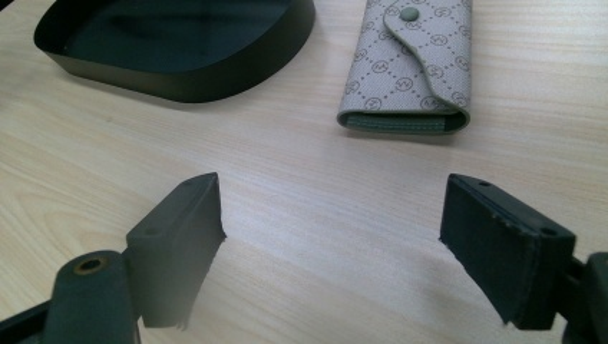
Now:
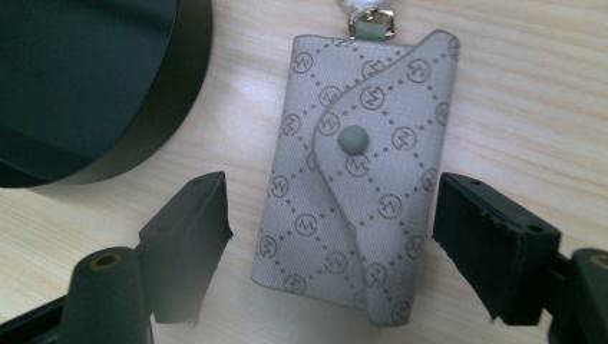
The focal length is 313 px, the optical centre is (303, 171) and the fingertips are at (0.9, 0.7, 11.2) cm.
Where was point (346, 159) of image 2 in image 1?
[405, 23]
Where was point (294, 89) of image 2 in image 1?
[369, 12]
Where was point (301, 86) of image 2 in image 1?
[373, 10]
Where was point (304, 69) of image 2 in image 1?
[375, 4]
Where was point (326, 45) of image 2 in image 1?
out of view
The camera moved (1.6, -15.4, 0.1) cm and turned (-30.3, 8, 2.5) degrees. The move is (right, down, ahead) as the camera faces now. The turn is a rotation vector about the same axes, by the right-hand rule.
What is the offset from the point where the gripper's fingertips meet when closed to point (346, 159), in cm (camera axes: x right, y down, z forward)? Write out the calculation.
Same point in image 1: (405, 23)
Lens distortion: small
With the camera's turn undone = (405, 23) rotated by (30.3, -8, -2.5) degrees = (387, -275)
Shift in y = -275 - 159 = -434 px
Pixels from centre = -275 - 171 = -446 px
Depth = (focal length · move down - pixels from centre · move ahead) / shift = (313 · (-15.4) - (-446) · 0.1) / (-434) = (-4820.2 - (-44.6)) / (-434) = -4775.6 / (-434) = 11.0 cm
Right of the camera = (x - centre x) · depth / focal length = (346 - 303) · 11.0 / 313 = 1.5 cm
Down from the camera = (y - centre y) · depth / focal length = (159 - 171) · 11.0 / 313 = -0.4 cm
From the fingertips = (right, down, depth) - fingertips = (1.5, -0.4, 11.0) - (0.9, 0.7, 11.2) = (0.6, -1.1, -0.2) cm
Between the fingers? maybe
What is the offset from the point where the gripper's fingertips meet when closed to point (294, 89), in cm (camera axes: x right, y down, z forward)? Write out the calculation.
Same point in image 1: (369, 12)
Lens distortion: small
With the camera's turn undone = (369, 12) rotated by (30.3, -8, -2.5) degrees = (334, -309)
Shift in y = -309 - 89 = -398 px
Pixels from centre = -309 - 171 = -480 px
Depth = (focal length · move down - pixels from centre · move ahead) / shift = (313 · (-15.4) - (-480) · 0.1) / (-398) = (-4820.2 - (-48)) / (-398) = -4772.2 / (-398) = 12.0 cm
Right of the camera = (x - centre x) · depth / focal length = (294 - 303) · 12.0 / 313 = -0.3 cm
Down from the camera = (y - centre y) · depth / focal length = (89 - 171) · 12.0 / 313 = -3.1 cm
From the fingertips = (right, down, depth) - fingertips = (-0.3, -3.1, 12.0) - (0.9, 0.7, 11.2) = (-1.2, -3.8, 0.8) cm
Between the fingers? no
